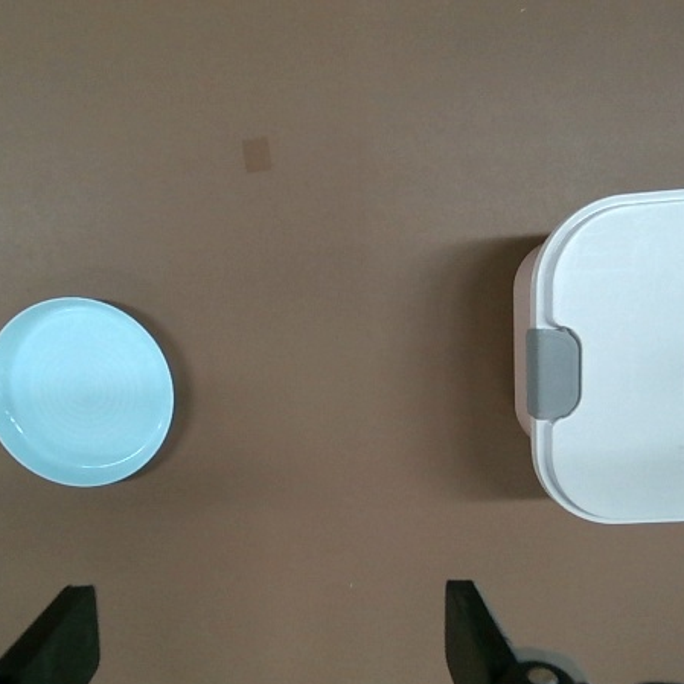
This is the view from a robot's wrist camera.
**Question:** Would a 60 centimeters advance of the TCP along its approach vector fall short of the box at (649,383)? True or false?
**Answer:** false

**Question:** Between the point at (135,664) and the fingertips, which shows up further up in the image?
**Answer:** the fingertips

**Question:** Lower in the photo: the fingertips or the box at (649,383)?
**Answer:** the fingertips

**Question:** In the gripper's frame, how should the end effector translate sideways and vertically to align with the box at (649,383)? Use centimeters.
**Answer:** 24.8 right and 3.2 up

